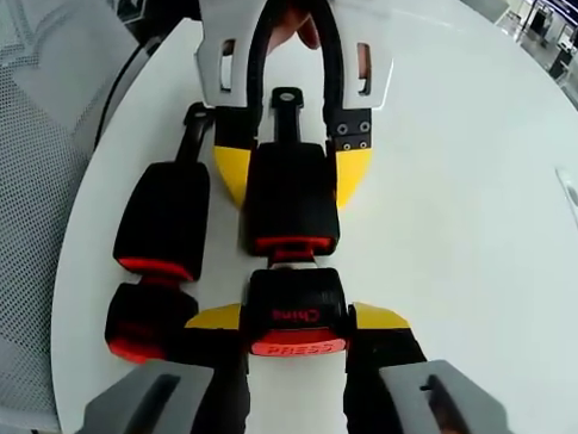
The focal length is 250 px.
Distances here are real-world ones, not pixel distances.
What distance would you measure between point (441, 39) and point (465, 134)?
268 millimetres

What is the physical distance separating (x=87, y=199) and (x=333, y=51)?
0.209 metres

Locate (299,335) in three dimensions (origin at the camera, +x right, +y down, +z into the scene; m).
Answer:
(0.005, 0.054, 0.106)

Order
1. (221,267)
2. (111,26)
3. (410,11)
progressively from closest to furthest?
(221,267), (111,26), (410,11)

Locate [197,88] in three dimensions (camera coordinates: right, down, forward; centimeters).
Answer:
(-9.6, -13.2, 22.6)

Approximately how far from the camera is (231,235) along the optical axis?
0.156 metres

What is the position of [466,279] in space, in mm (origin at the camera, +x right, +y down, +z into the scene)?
(135, 50, 153)

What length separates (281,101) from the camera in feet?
0.611

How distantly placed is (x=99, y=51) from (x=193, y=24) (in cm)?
19.2

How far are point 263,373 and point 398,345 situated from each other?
0.272ft

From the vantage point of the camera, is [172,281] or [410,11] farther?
[410,11]

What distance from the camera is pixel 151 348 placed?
96mm

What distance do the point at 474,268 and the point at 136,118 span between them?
1.093 feet

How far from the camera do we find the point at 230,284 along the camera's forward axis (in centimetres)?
14.3

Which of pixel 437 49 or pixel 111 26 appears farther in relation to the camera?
pixel 437 49

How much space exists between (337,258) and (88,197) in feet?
0.664

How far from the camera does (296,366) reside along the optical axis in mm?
125

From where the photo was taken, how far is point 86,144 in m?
0.193

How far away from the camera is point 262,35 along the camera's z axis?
0.288 feet

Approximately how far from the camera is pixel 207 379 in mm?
59

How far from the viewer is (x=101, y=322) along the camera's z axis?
123mm

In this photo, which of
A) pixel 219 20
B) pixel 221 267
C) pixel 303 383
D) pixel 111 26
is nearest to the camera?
pixel 219 20

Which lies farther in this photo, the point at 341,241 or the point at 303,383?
the point at 341,241
